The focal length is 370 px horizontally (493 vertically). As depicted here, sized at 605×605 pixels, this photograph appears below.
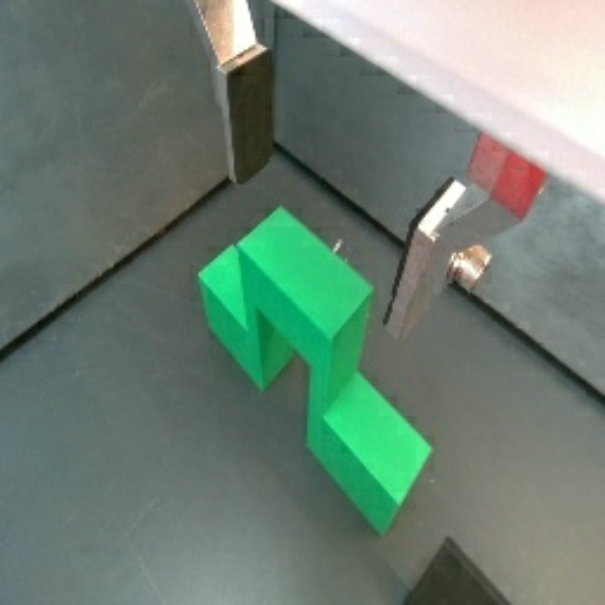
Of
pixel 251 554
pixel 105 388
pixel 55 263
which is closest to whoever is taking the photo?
pixel 251 554

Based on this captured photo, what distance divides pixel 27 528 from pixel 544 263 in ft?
1.181

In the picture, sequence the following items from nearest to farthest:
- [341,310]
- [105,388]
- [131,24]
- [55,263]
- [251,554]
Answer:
[341,310] < [251,554] < [105,388] < [55,263] < [131,24]

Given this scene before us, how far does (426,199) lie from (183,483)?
0.241m

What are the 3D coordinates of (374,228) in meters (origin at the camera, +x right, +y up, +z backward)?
(0.072, 0.052, -0.335)

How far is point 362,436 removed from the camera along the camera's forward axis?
194mm

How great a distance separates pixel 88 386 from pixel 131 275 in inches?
3.10

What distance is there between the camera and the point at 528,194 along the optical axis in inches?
3.61

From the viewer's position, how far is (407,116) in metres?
0.302

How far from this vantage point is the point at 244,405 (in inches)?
9.85

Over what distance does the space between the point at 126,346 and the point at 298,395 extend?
130 mm

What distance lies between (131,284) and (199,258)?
57mm

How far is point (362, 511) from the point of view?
0.710ft

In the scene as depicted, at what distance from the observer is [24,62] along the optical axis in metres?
0.262

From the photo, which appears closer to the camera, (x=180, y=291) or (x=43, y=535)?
(x=43, y=535)

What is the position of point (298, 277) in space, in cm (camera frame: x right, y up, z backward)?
(0.2, 1.0, -17.2)

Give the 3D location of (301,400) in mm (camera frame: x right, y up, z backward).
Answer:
(4, -49, -252)

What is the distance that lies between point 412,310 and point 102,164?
26.7 centimetres

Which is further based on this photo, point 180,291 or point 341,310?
point 180,291

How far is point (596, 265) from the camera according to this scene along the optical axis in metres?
0.250

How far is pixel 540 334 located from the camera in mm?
267

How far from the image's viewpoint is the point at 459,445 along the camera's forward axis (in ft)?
0.783

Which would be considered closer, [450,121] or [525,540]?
[525,540]
